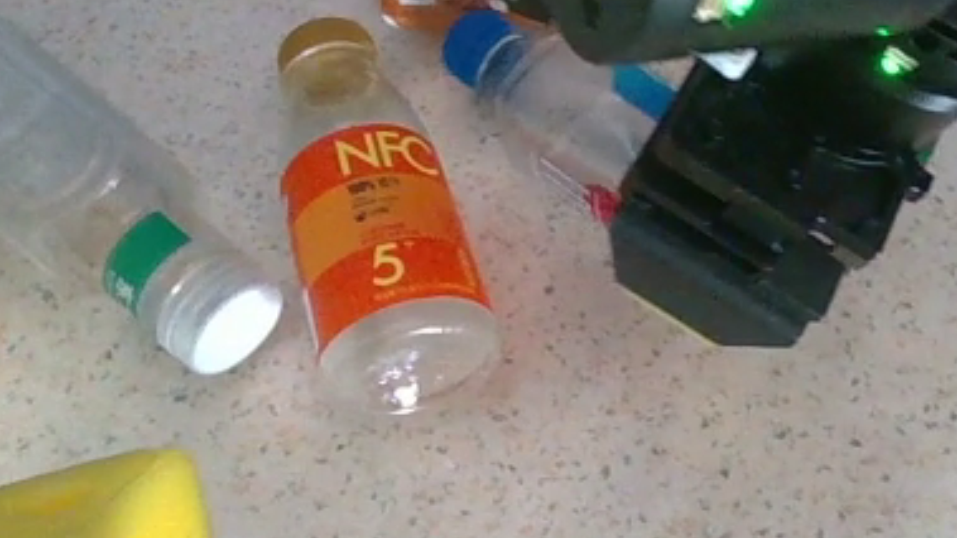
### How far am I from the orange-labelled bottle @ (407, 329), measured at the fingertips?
~20.8 cm.

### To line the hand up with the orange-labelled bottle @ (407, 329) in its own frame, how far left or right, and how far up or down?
Left: 6.2 cm and down: 10.7 cm.

